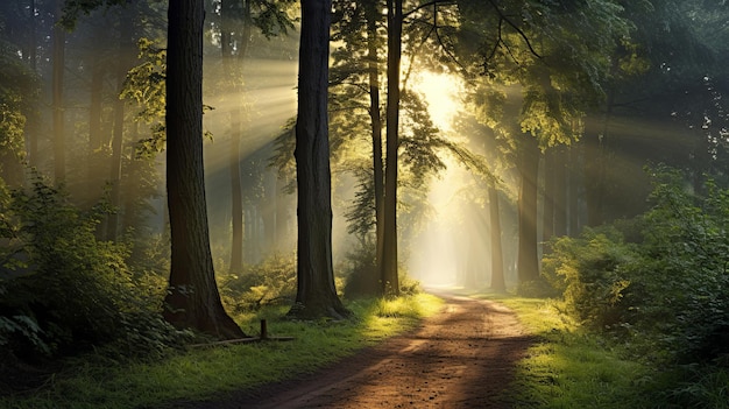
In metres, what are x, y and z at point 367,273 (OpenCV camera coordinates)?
(0.11, 2.59, 22.95)

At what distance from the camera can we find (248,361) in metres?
9.26

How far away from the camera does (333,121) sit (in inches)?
941

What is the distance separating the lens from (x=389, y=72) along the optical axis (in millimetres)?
20188

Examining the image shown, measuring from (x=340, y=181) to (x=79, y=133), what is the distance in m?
16.4

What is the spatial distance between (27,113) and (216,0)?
1005 cm

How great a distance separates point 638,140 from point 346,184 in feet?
89.5

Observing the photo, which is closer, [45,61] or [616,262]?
[616,262]

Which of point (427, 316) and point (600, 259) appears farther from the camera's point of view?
point (427, 316)

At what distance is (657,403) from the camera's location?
6414 millimetres

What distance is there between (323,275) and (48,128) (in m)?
25.7

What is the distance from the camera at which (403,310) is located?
59.1 ft

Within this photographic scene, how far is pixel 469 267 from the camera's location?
198 ft

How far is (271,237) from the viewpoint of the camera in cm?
4275

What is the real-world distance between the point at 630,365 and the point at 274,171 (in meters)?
39.1

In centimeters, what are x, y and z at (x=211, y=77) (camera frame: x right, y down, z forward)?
(-808, -670, 3219)

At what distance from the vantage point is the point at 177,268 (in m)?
10.5

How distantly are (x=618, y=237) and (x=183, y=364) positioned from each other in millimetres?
14837

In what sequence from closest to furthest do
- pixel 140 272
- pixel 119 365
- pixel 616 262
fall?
pixel 119 365, pixel 140 272, pixel 616 262

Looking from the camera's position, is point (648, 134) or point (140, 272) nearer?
point (140, 272)

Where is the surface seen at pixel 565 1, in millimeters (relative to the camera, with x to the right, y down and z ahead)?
(5100, -5144, 15484)

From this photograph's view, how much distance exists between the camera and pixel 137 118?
1452cm

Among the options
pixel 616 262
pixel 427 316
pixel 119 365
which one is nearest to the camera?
pixel 119 365
